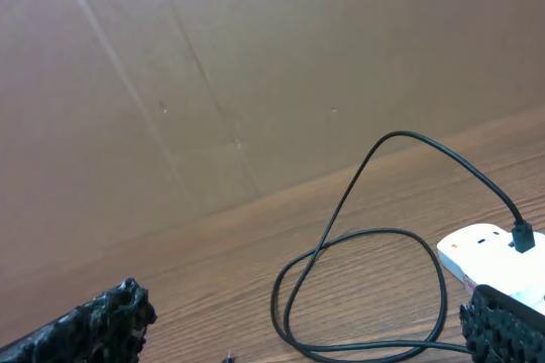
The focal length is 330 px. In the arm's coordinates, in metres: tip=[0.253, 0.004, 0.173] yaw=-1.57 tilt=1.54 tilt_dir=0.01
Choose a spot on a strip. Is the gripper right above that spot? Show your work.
Strip: pixel (467, 244)
Spot straight below the gripper: below the picture
Offset right in the picture ≈ 0.097 m
Offset up in the picture ≈ 0.188 m
Picture right, in the arm's axes = (cos(yaw), sin(yaw)) = (cos(-1.57), sin(-1.57)) = (0.001, -1.000)
Picture up, in the arm's axes = (-sin(yaw), cos(yaw)) = (1.000, 0.001)
Move = offset right × picture right + offset up × picture up = 0.097 × (0.001, -1.000) + 0.188 × (1.000, 0.001) = (0.188, -0.097) m
Target = tip + move = (0.253, 0.004) + (0.188, -0.097) = (0.441, -0.093) m
Distance to move = √(0.188² + (-0.097)²) = 0.212 m
Lined up (within 0.02 m)? 0.212 ≥ 0.02, so no
